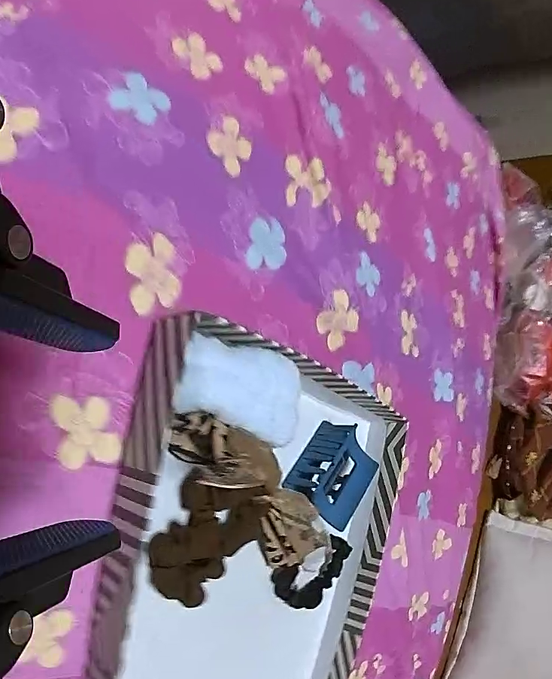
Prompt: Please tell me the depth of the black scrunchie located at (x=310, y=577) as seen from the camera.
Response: It's roughly 0.321 m from the lens.

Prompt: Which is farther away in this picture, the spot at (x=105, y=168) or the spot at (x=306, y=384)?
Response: The spot at (x=306, y=384).

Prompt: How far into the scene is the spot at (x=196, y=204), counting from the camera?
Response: It's about 0.267 m away.

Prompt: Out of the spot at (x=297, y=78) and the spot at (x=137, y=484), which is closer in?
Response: The spot at (x=137, y=484) is the nearer one.

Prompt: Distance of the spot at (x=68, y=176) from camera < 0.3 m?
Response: Yes

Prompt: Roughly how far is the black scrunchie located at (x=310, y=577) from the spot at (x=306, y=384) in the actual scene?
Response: That's roughly 0.151 m.

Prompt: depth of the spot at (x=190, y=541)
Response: I'd estimate 0.217 m.

